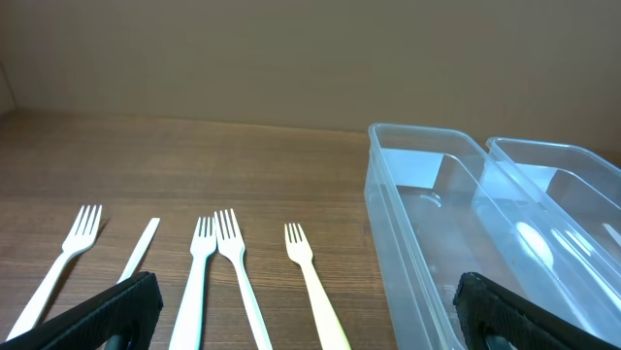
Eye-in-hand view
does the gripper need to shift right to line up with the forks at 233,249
No.
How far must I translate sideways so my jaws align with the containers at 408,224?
Probably 0.073 metres to the right.
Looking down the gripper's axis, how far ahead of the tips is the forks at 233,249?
Looks like 0.194 metres.
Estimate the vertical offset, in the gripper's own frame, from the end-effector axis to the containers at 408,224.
Move the gripper 0.064 metres down.
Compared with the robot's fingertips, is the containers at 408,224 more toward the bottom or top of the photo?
The containers at 408,224 is closer to the top edge than the robot's fingertips.
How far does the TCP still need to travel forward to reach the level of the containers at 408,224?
About 0.125 metres along the axis.
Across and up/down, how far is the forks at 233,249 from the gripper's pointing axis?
Shift 0.082 metres to the left and 0.145 metres down.
